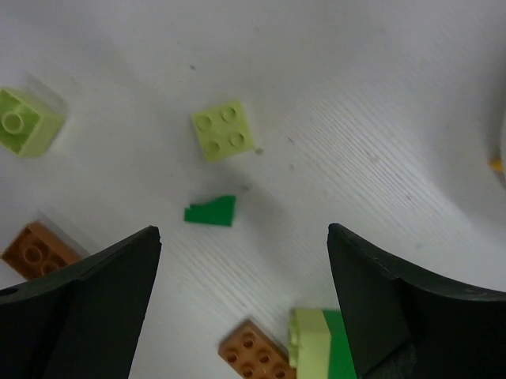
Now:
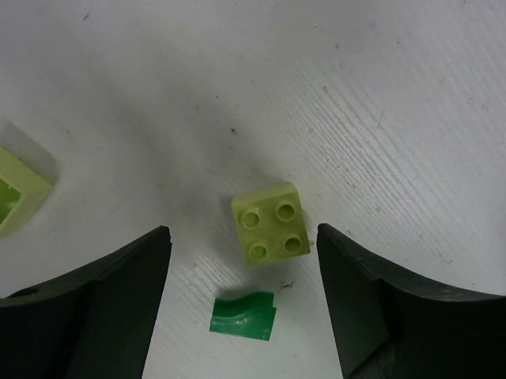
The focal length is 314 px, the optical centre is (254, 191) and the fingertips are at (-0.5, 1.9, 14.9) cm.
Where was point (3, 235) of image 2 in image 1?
[24, 156]
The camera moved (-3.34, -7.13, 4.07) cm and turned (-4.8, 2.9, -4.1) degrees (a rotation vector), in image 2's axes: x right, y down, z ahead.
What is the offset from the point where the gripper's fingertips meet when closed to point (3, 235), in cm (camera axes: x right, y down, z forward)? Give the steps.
Match in image 1: (24, 156)
Lens distortion: small
Corrected for the turn = (24, 156) rotated by (4.8, -2.9, 4.1) degrees = (-1, 109)
Shift in y = 109 − 235 = -126 px
Pixels from centre = 109 − 191 = -82 px
Depth = (focal length × move down − pixels from centre × move ahead) / shift = (314 × (-7.13) − (-82) × 4.07) / (-126) = (-2238.82 − (-333.74)) / (-126) = -1905.08 / (-126) = 15.1 cm
Right of the camera ≈ -12.3 cm
Down from the camera ≈ 2.2 cm
From the fingertips = (right, down, depth) − fingertips = (-12.3, 2.2, 15.1) − (-0.5, 1.9, 14.9) = (-11.8, 0.3, 0.2) cm
Would the fingertips close on that exact spot? no
